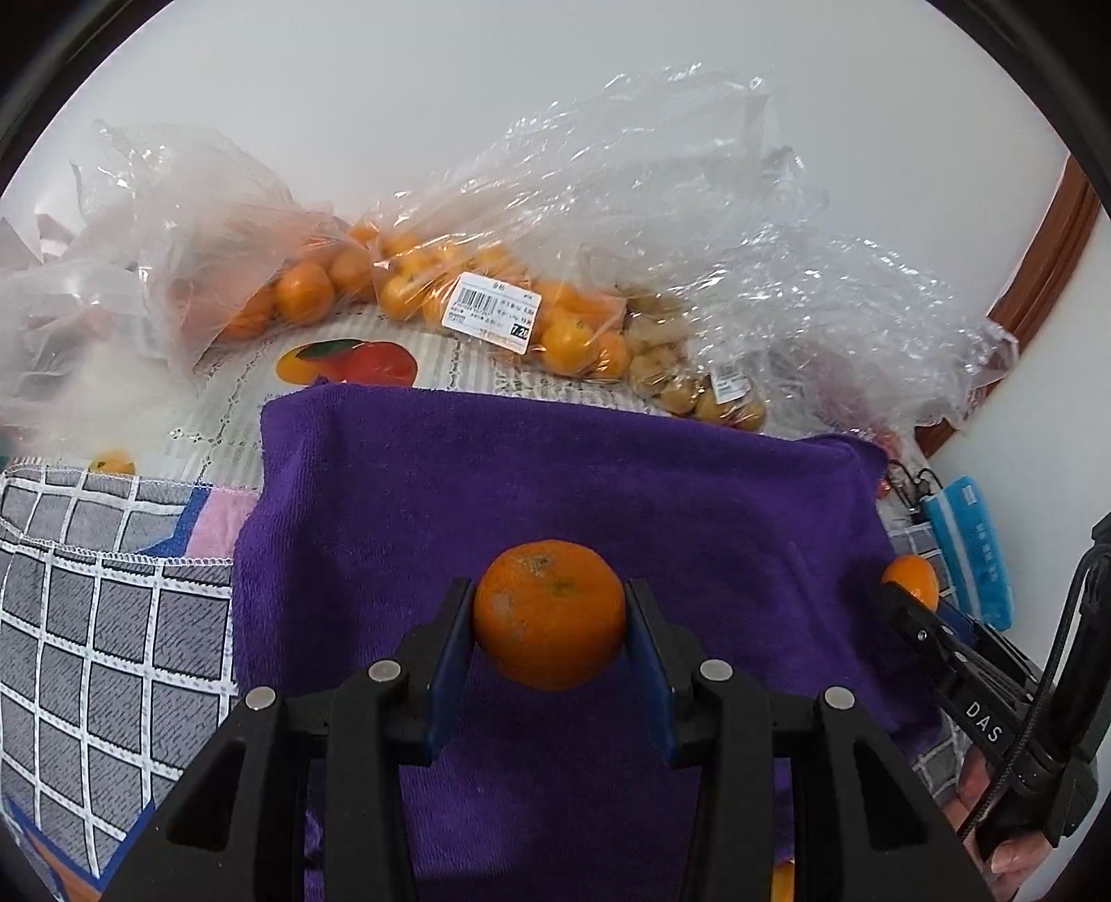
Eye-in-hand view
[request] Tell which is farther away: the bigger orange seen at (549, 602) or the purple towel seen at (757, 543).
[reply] purple towel
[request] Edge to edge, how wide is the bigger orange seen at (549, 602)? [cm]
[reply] 3.7
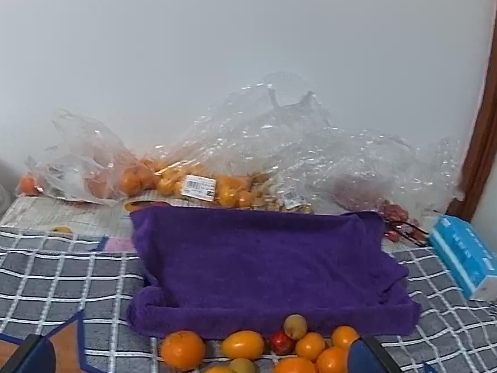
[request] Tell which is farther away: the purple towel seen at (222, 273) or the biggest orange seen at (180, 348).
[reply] purple towel
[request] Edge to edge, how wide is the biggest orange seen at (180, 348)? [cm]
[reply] 4.2
